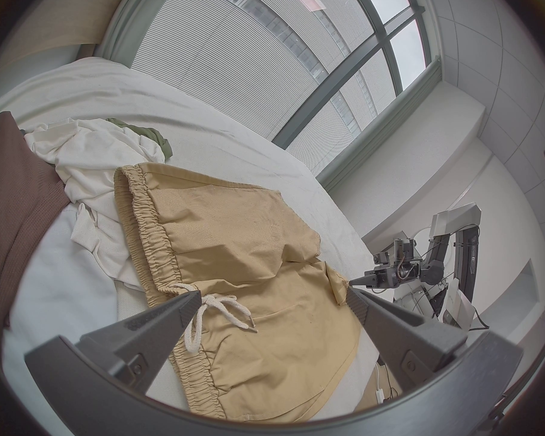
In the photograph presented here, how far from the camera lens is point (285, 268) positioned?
31.0 cm

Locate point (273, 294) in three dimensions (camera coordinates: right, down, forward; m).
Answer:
(0.001, 0.131, 0.252)

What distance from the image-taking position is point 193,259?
0.522ft

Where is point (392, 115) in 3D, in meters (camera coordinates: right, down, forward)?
(1.473, -1.237, 1.379)

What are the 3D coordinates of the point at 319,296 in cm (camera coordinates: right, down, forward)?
(10.5, 17.5, 32.2)

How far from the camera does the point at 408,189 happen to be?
59.59 inches

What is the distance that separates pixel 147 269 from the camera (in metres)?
0.127

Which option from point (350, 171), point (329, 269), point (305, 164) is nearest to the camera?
point (329, 269)

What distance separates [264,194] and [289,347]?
15.32 inches

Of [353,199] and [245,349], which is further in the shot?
[353,199]

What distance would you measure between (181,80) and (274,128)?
0.879 meters

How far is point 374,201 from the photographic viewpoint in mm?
1774

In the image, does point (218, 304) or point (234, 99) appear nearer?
point (218, 304)

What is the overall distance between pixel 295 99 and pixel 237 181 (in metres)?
1.246

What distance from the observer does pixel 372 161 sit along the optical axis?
1.799m

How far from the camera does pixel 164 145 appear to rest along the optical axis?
0.840ft

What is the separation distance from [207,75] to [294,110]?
2.653ft

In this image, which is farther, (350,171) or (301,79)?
(350,171)

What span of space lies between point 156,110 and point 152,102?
0.213 feet

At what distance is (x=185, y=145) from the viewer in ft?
1.167

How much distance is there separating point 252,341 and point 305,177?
1091 mm

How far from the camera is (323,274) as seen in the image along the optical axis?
1.217 feet

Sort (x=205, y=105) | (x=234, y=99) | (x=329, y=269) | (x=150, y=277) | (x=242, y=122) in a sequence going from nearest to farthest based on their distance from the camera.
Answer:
(x=150, y=277) → (x=329, y=269) → (x=205, y=105) → (x=234, y=99) → (x=242, y=122)
